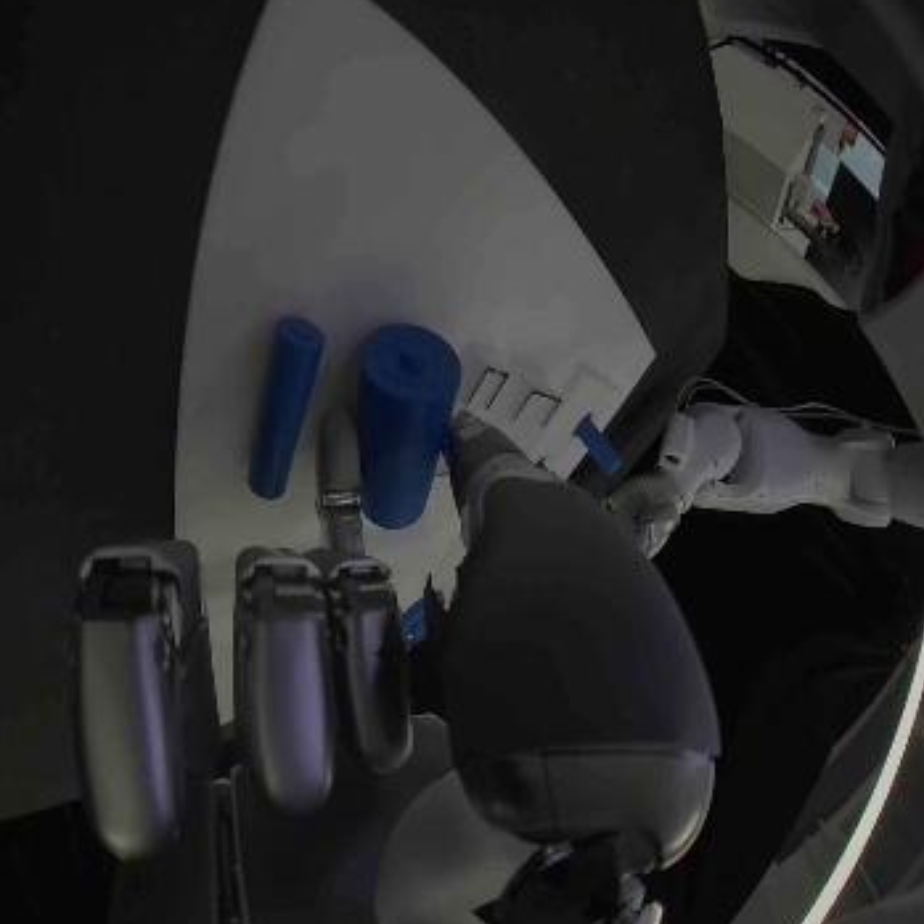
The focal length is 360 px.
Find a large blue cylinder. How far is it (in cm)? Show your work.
Location: (409, 379)
Edges: (358, 427), (446, 427)
Size in the image = 446 - 358 = 88 px
Real size ≈ 2.9 cm
Distance from the camera = focal length · real size / size in the image = 360 · 2.9 / 88 = 11.9 cm
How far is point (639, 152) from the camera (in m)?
0.12
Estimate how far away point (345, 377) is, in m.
0.13
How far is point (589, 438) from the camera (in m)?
0.27
